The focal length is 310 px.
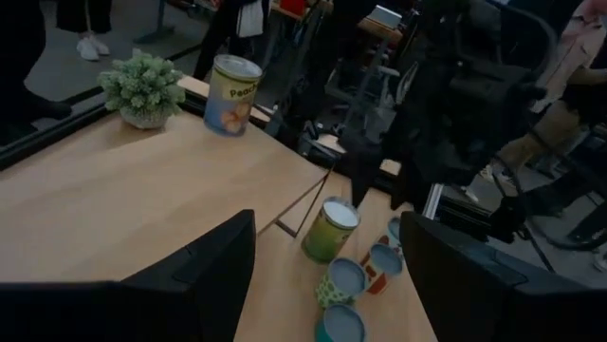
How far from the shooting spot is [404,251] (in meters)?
0.10

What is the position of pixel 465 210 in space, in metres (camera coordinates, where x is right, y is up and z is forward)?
(0.407, -0.093, 0.778)

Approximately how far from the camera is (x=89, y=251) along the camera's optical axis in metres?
0.25

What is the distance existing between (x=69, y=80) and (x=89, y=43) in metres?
0.71

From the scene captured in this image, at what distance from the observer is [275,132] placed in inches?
28.26

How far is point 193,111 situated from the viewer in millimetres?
774

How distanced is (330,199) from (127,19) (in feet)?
14.92

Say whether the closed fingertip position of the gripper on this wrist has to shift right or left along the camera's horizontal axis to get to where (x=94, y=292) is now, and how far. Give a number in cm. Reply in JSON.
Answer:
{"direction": "left", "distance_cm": 3.4}

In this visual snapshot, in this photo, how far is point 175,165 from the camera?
0.38 meters

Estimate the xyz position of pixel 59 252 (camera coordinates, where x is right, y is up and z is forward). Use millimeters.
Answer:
(-199, -63, 245)

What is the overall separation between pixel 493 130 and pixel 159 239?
347mm

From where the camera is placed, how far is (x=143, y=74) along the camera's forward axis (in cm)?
58.0

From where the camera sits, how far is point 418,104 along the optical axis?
365 mm

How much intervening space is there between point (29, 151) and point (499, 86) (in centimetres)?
65.6

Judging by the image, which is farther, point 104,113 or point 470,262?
point 104,113

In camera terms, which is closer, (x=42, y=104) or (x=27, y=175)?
(x=27, y=175)

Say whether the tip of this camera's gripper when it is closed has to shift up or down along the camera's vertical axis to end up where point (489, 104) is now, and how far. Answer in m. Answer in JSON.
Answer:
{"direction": "up", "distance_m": 0.088}

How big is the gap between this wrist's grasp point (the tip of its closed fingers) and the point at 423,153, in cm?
29.5

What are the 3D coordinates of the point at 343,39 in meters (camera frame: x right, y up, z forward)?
(0.072, 0.251, 0.572)

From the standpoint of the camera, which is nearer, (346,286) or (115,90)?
(346,286)

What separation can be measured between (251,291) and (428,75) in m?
0.37

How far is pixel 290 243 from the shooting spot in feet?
1.75

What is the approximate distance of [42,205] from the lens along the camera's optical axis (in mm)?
275

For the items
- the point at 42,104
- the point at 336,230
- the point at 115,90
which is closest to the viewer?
the point at 336,230

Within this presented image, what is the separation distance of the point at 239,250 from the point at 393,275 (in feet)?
1.49

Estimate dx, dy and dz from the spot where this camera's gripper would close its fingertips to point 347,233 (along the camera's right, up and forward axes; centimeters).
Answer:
(5.7, -7.5, 38.0)

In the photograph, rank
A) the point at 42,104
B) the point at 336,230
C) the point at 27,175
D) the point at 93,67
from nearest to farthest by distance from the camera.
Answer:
the point at 27,175 → the point at 336,230 → the point at 42,104 → the point at 93,67
